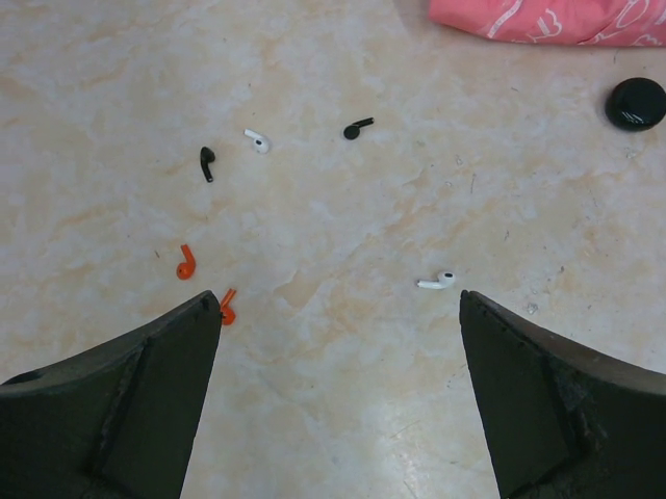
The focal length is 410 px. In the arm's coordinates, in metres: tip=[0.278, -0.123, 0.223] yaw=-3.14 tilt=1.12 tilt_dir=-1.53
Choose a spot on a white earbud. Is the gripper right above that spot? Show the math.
White earbud: pixel (260, 142)
Going straight down, the gripper lands at: (362, 332)
Error right in the image ≈ -0.093 m
Error up in the image ≈ 0.174 m
Image right, in the arm's axes = (cos(yaw), sin(yaw)) = (cos(-3.14), sin(-3.14)) = (-1.000, -0.002)
Image up, in the arm's axes = (-sin(yaw), cos(yaw)) = (0.002, -1.000)
Move = error right × image right + error up × image up = -0.093 × (-1.000, -0.002) + 0.174 × (0.002, -1.000) = (0.093, -0.174) m
Target = tip + move = (0.278, -0.123) + (0.093, -0.174) = (0.371, -0.297) m
Distance to move = √(0.093² + (-0.174)²) = 0.197 m
Lined up (within 0.02 m)? 0.197 ≥ 0.02, so no
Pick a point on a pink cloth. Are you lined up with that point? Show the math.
Pink cloth: pixel (618, 23)
Going straight down, the gripper lands at: (362, 332)
Error right in the image ≈ 0.224 m
Error up in the image ≈ 0.257 m
Image right, in the arm's axes = (cos(yaw), sin(yaw)) = (cos(-3.14), sin(-3.14)) = (-1.000, -0.002)
Image up, in the arm's axes = (-sin(yaw), cos(yaw)) = (0.002, -1.000)
Move = error right × image right + error up × image up = 0.224 × (-1.000, -0.002) + 0.257 × (0.002, -1.000) = (-0.223, -0.257) m
Target = tip + move = (0.278, -0.123) + (-0.223, -0.257) = (0.055, -0.380) m
Distance to move = √((-0.223)² + (-0.257)²) = 0.340 m
Lined up (within 0.02 m)? 0.340 ≥ 0.02, so no
